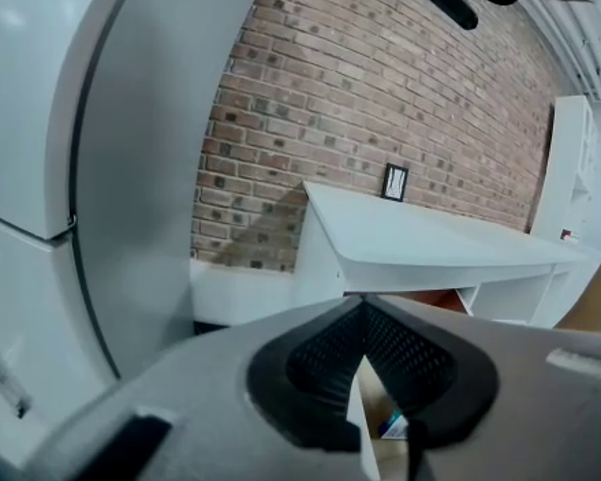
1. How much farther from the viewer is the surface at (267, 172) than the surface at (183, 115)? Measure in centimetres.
30.4
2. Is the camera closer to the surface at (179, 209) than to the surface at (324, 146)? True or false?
true
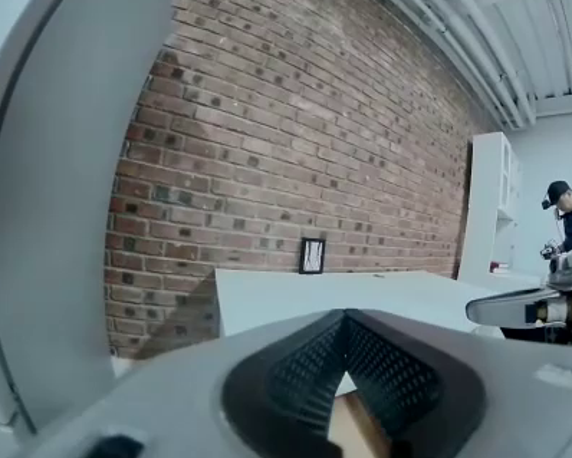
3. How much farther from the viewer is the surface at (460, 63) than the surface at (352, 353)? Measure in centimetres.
108.3
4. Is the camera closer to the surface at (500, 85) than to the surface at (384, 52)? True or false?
false
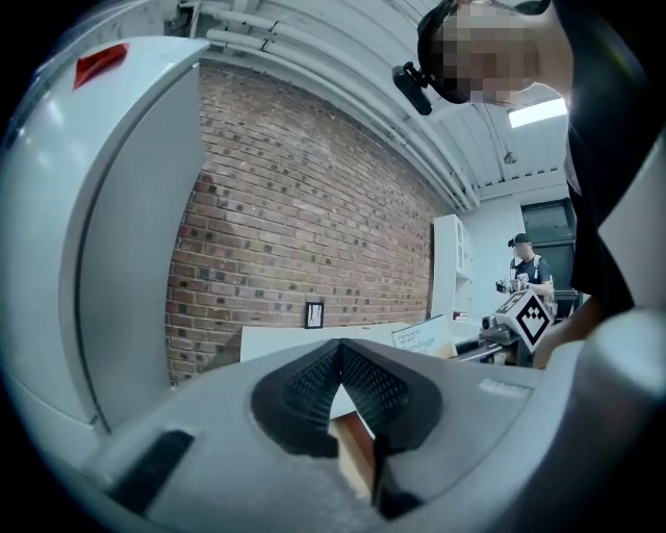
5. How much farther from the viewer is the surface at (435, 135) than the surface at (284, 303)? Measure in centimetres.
34.8
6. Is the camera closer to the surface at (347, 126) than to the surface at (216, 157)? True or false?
false
